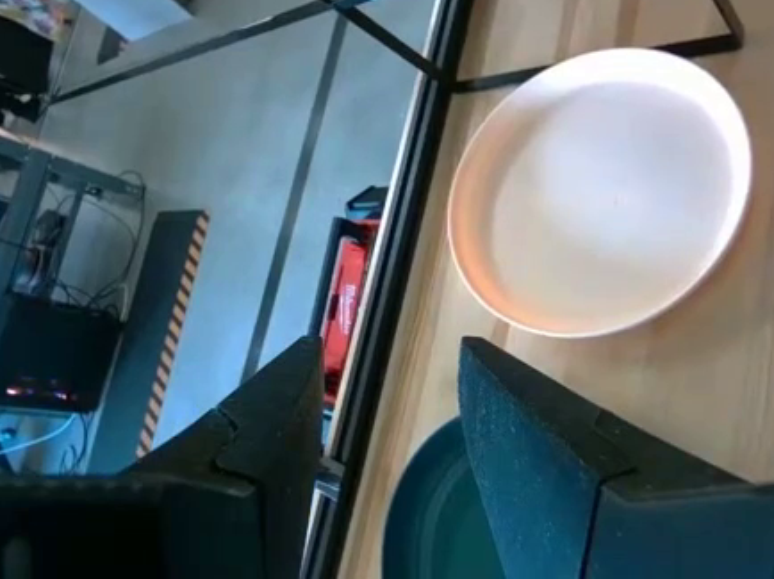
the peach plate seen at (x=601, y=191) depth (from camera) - 14 in
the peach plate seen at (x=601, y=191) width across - 7 in
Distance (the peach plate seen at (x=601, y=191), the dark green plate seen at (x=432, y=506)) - 9 in
